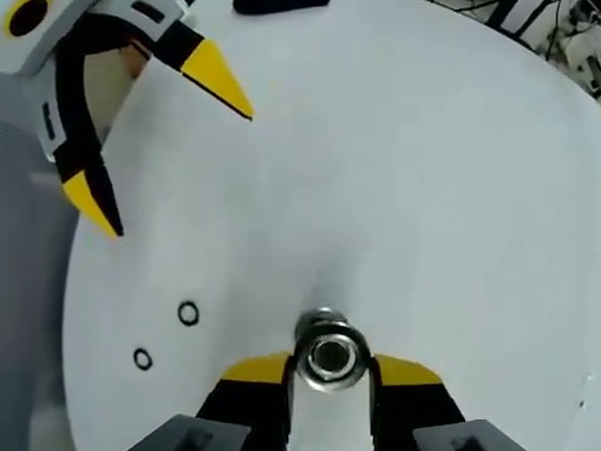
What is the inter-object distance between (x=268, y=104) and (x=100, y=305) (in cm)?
22.0

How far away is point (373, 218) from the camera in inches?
7.71

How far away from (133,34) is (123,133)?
0.13m

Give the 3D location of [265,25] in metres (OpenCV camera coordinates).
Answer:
(-0.040, -0.209, 0.237)

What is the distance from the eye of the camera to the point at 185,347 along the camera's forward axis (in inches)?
7.07

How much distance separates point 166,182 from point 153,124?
2.49 inches

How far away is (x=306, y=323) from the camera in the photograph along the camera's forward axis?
6.71 inches

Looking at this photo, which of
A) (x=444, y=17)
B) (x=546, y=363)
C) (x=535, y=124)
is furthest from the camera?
(x=444, y=17)

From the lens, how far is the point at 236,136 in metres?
0.21

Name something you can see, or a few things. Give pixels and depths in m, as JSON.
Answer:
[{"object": "large washer", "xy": [332, 356], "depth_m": 0.123}]

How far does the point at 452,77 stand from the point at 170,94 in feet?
0.90

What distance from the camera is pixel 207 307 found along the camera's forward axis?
185 millimetres

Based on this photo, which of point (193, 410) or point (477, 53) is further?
point (477, 53)

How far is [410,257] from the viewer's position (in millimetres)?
190

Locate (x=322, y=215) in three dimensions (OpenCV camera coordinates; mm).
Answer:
(15, -7, 197)

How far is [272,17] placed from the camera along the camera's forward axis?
0.24 metres

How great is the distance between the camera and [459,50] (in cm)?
23.2

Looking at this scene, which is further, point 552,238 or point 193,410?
point 552,238
